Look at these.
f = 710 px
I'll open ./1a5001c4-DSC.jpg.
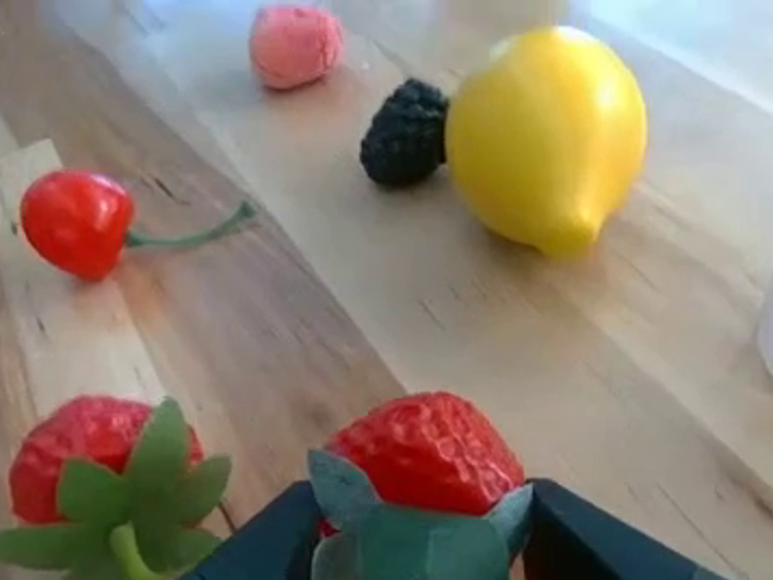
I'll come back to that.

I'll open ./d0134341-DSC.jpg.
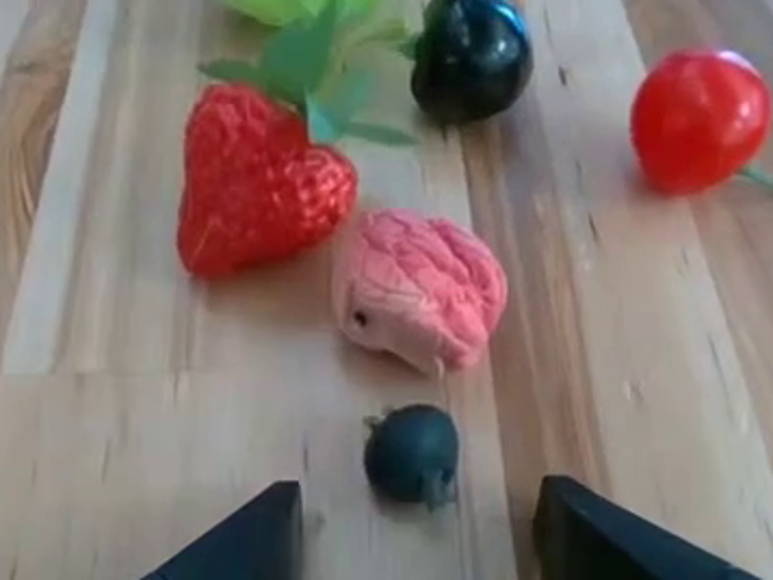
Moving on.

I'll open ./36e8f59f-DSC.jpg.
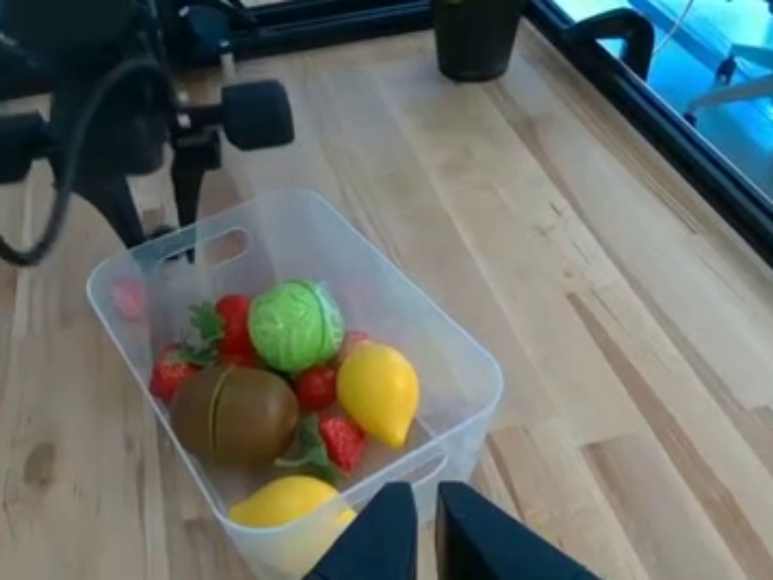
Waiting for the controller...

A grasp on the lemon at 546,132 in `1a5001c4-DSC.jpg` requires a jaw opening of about 4.3 centimetres.
